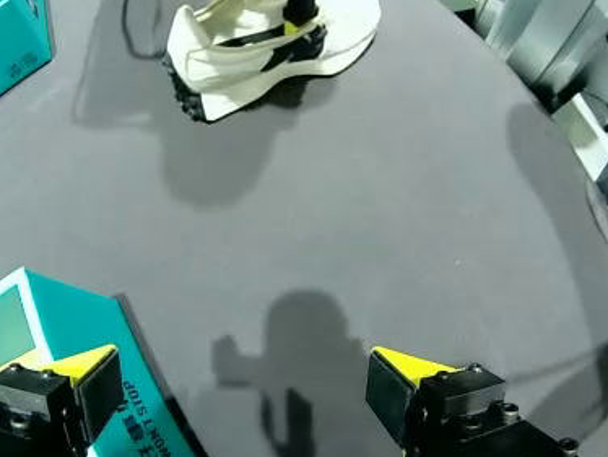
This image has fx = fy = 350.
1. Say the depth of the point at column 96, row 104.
about 353 mm
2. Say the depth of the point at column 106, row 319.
about 241 mm
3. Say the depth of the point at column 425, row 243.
about 329 mm
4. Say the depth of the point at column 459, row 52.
about 424 mm
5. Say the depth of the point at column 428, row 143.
about 366 mm
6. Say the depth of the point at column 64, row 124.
about 341 mm
